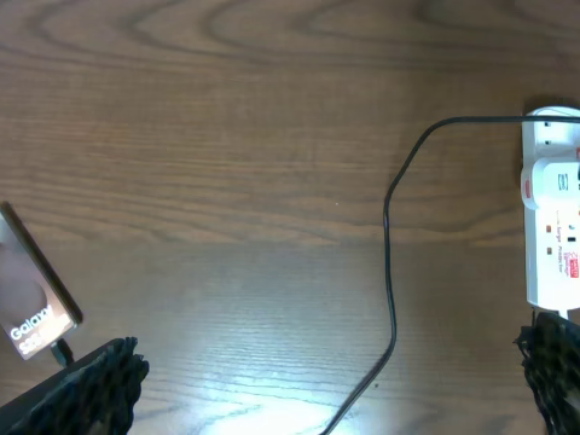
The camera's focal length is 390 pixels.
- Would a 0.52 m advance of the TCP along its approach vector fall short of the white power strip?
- nope
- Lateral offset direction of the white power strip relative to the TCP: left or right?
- right
